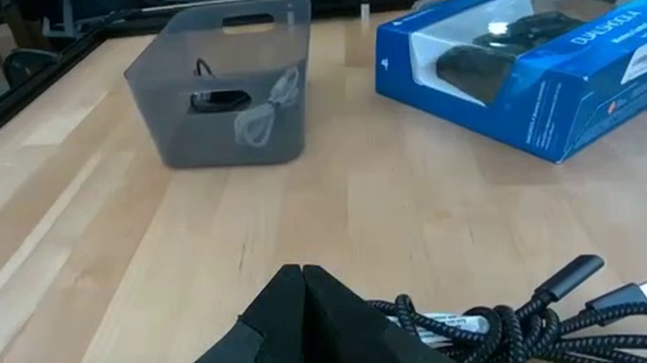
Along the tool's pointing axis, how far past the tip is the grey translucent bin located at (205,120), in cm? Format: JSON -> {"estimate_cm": 23.7}
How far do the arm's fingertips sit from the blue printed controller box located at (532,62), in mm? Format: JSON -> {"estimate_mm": 292}
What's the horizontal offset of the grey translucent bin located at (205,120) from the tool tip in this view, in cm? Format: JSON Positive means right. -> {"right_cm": -5.1}
